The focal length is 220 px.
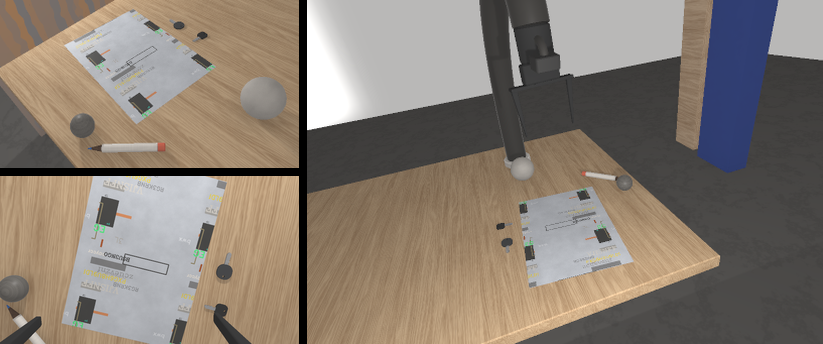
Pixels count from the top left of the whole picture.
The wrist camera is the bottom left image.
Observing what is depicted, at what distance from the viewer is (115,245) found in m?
0.363

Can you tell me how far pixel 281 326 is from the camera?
1.263 feet

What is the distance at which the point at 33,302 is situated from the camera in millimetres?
373

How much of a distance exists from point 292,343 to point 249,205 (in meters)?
0.255

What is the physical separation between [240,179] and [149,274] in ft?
0.701

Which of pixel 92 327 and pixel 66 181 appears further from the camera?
pixel 92 327

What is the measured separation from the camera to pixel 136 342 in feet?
1.262

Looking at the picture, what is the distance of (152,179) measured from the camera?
1.152 feet

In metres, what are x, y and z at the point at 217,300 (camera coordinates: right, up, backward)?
(0.117, -0.070, -0.377)

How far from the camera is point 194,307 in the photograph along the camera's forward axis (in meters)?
0.378

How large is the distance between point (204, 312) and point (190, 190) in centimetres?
20.7

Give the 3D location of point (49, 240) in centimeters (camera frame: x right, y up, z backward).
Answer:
(-16.4, 3.1, -36.1)

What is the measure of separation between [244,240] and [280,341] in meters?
0.193

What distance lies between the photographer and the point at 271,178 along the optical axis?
354 millimetres

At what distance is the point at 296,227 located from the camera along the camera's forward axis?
36.4cm

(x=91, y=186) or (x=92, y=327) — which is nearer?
(x=91, y=186)

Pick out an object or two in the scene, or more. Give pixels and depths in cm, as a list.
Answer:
- marker (21, 322): 36.5 cm
- key (224, 268): 36.7 cm
- ball (13, 288): 33.0 cm
